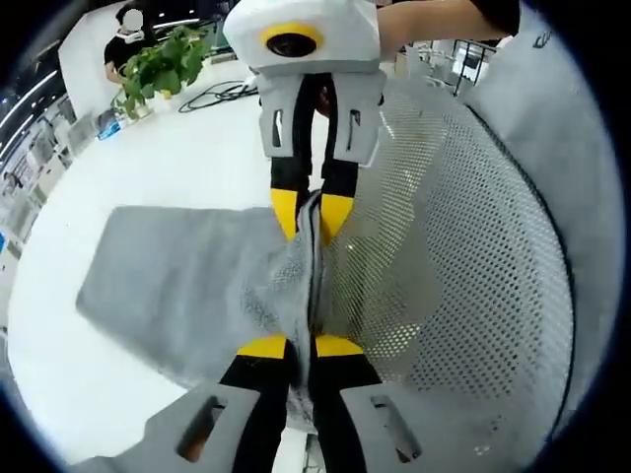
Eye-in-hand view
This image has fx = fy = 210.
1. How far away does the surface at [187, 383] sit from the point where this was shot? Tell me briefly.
The range from the camera to the surface at [187, 383] is 13.4 centimeters.
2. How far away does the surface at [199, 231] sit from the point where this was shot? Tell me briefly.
The range from the camera to the surface at [199, 231] is 22.9 centimeters.
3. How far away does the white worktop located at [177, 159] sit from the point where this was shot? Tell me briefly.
The range from the camera to the white worktop located at [177, 159] is 31.9 centimeters.
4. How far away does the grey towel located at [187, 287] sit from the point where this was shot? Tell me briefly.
The range from the camera to the grey towel located at [187, 287] is 18.8 centimeters.
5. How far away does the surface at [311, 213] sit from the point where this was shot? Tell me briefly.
The range from the camera to the surface at [311, 213] is 14.2 centimeters.
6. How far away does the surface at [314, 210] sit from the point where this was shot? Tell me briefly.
The range from the camera to the surface at [314, 210] is 14.2 centimeters.
